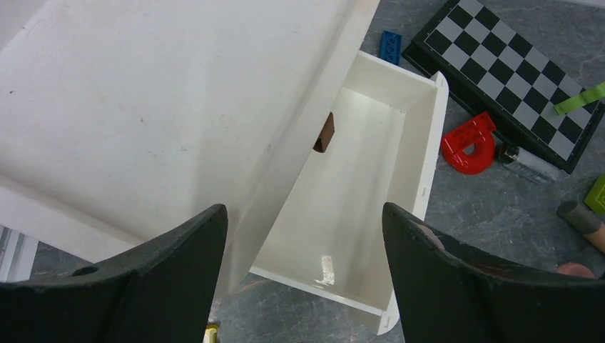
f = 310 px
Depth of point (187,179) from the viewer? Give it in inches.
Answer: About 6.8 inches.
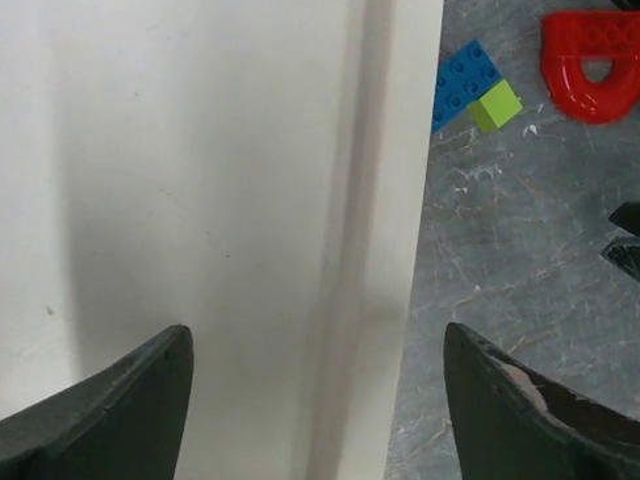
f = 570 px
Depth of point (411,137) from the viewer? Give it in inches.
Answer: About 5.9 inches.
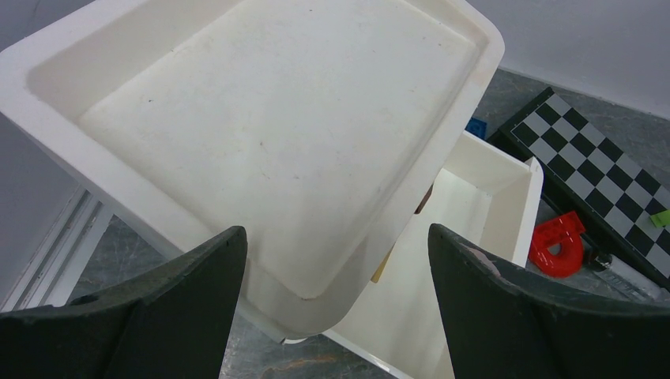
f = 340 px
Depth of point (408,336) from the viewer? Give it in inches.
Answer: About 12.8 inches.
